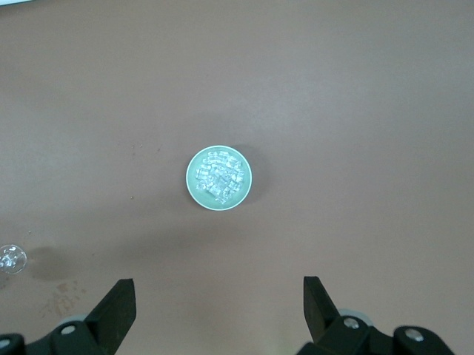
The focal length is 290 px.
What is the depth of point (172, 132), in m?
0.629
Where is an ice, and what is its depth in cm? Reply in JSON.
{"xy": [220, 175], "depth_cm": 61.2}
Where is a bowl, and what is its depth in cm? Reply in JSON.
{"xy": [191, 177], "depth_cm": 60.8}
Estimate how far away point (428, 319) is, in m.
0.678
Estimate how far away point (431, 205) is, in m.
0.645
